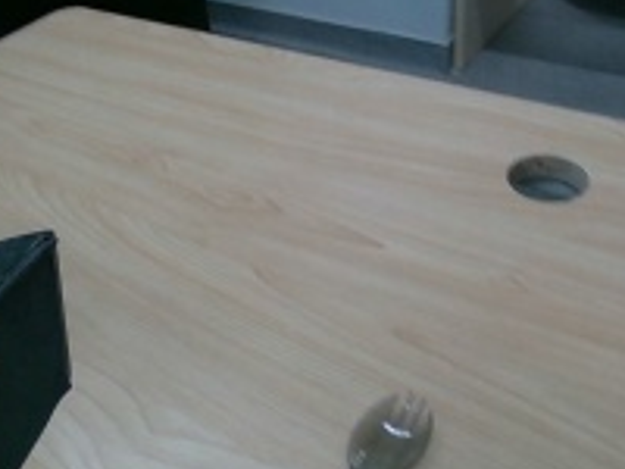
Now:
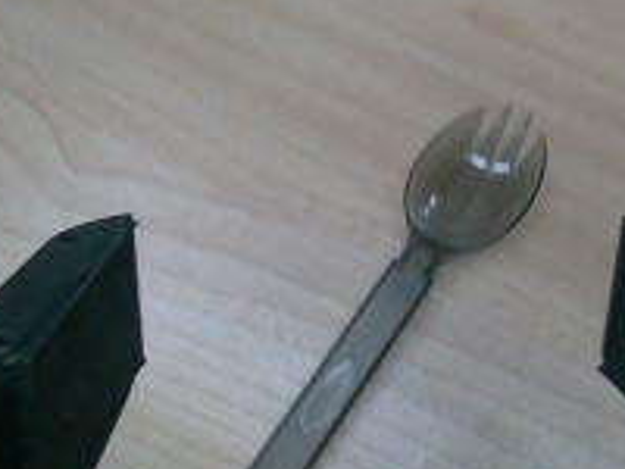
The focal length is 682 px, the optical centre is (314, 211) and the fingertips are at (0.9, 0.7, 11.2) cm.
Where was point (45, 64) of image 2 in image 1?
[135, 363]
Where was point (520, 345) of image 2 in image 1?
out of view
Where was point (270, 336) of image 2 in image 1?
out of view
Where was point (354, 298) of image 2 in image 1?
out of view
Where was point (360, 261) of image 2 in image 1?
out of view
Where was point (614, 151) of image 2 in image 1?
[478, 421]
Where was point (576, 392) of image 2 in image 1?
out of view
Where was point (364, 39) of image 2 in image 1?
[329, 348]
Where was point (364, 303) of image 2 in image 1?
out of view
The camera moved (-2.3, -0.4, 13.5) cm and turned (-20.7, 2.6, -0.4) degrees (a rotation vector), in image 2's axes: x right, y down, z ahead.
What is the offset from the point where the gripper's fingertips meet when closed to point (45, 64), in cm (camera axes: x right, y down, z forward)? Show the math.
Same point in image 1: (135, 363)
Lens distortion: small
Without the rotation = (135, 363) rotated by (20.7, -2.6, 0.4) degrees = (104, 112)
Shift in x = 104 - 45 = 59 px
Pixels from centre = 104 - 314 = -210 px
Depth = (focal length * move right - pixels from centre * move ahead) / shift = (682 * (-2.3) - (-210) * 13.5) / 59 = (-1568.6 - (-2835)) / 59 = 1266.4 / 59 = 21.5 cm
Right of the camera = (x - centre x) * depth / focal length = (45 - 314) * 21.5 / 682 = -8.5 cm
Down from the camera = (y - centre y) * depth / focal length = (64 - 211) * 21.5 / 682 = -4.6 cm
From the fingertips = (right, down, depth) - fingertips = (-8.5, -4.6, 21.5) - (0.9, 0.7, 11.2) = (-9.4, -5.3, 10.3) cm
Would closing now pinch that exact spot? no
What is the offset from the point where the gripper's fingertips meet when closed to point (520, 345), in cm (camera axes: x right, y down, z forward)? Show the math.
Same point in image 1: out of view, so can't triangulate
Estimated depth ~ 16.0 cm
Right of the camera = (x - centre x) * depth / focal length = (520 - 314) * 16.0 / 682 = 4.8 cm
Down from the camera = (y - centre y) * depth / focal length = (345 - 211) * 16.0 / 682 = 3.1 cm
From the fingertips = (right, down, depth) - fingertips = (4.8, 3.1, 16.0) - (0.9, 0.7, 11.2) = (3.9, 2.4, 4.8) cm
Would closing now pinch that exact spot? no
